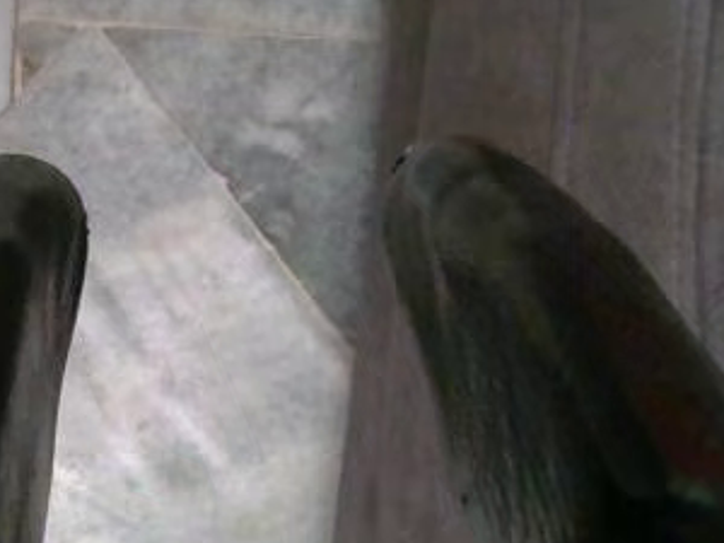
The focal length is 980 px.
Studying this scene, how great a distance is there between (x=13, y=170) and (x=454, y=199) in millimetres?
41

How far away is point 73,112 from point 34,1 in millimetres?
72

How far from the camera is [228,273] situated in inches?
25.68

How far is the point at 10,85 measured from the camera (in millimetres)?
580

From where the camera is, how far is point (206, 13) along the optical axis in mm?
614

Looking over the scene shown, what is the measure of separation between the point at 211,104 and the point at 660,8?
1.218ft

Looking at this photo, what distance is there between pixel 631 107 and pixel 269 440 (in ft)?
1.42

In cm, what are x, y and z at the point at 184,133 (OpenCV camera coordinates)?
(-11.5, -8.9, 62.4)

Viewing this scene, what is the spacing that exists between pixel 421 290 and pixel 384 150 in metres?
0.58

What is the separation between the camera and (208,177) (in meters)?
0.64

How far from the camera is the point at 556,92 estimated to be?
343mm

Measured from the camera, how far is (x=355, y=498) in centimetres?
68.0

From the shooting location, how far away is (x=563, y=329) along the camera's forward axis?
0.230 feet

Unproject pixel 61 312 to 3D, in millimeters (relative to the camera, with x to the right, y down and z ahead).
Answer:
(-28, 4, 88)

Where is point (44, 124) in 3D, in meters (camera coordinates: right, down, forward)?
(-0.199, -0.093, 0.592)

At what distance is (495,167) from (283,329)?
0.59 m

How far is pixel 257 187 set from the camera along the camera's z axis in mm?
646

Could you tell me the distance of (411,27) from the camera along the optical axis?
2.090 ft
